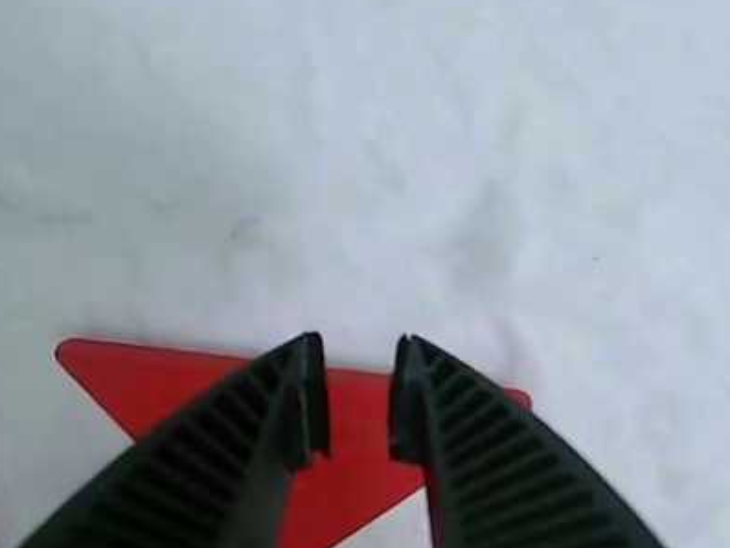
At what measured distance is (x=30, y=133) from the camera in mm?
161

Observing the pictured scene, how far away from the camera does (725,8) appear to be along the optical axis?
0.463 ft

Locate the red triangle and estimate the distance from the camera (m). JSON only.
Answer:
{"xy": [164, 387], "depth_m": 0.167}

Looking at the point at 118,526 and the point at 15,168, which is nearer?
the point at 118,526

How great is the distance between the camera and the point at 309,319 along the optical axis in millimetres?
168

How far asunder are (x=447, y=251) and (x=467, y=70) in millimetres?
34

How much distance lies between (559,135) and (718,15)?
0.03m

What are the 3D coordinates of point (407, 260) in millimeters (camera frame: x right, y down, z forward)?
(8, -3, 161)

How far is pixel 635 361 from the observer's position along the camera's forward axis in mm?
164

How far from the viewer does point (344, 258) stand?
6.40 inches

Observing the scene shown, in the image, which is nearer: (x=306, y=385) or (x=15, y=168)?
(x=306, y=385)

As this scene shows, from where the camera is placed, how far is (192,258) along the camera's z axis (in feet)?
0.54

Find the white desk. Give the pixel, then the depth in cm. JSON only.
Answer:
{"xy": [504, 22], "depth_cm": 14.5}

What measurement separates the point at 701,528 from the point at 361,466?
72 mm

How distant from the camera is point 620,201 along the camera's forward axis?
0.504ft

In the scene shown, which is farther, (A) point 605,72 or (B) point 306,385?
(A) point 605,72

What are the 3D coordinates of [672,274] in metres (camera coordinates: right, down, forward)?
(0.058, 0.000, 0.157)

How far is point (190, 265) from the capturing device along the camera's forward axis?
0.17 metres

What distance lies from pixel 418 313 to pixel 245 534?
0.07 m
